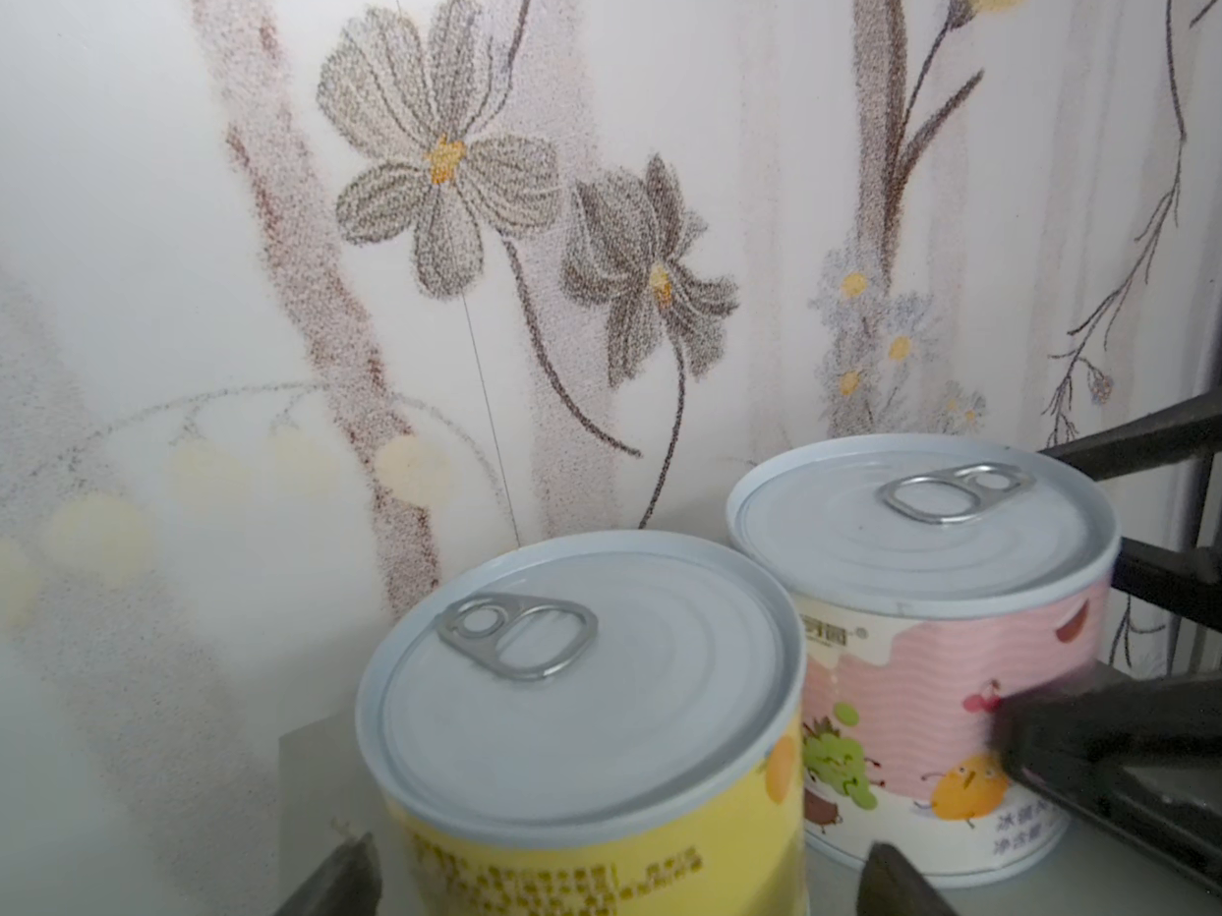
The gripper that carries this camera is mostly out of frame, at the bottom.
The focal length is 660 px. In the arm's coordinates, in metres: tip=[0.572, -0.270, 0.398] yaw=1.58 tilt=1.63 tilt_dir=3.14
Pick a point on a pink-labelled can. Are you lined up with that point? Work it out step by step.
Pink-labelled can: pixel (936, 548)
Going straight down, the gripper lands at: (607, 870)
Offset right in the image ≈ 0.066 m
Offset up in the image ≈ 0.046 m
Image right, in the arm's axes = (cos(yaw), sin(yaw)) = (cos(1.58), sin(1.58)) = (-0.009, 1.000)
Image up, in the arm's axes = (-sin(yaw), cos(yaw)) = (-1.000, -0.009)
Move = offset right · image right + offset up · image up = 0.066 · (-0.009, 1.000) + 0.046 · (-1.000, -0.009) = (-0.047, 0.066) m
Goal = tip + move = (0.572, -0.270) + (-0.047, 0.066) = (0.525, -0.204) m
Distance to move = √((-0.047)² + 0.066²) = 0.081 m
Lined up (within 0.02 m)? 0.081 ≥ 0.02, so no
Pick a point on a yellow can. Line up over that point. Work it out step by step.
Yellow can: pixel (582, 696)
Going straight down, the gripper lands at: (607, 870)
Offset right in the image ≈ -0.002 m
Offset up in the image ≈ 0.018 m
Image right, in the arm's axes = (cos(yaw), sin(yaw)) = (cos(1.58), sin(1.58)) = (-0.009, 1.000)
Image up, in the arm's axes = (-sin(yaw), cos(yaw)) = (-1.000, -0.009)
Move = offset right · image right + offset up · image up = -0.002 · (-0.009, 1.000) + 0.018 · (-1.000, -0.009) = (-0.018, -0.002) m
Goal = tip + move = (0.572, -0.270) + (-0.018, -0.002) = (0.554, -0.272) m
Distance to move = √((-0.018)² + (-0.002)²) = 0.018 m
Already lined up (within 0.02 m)? 0.018 < 0.02, so yes
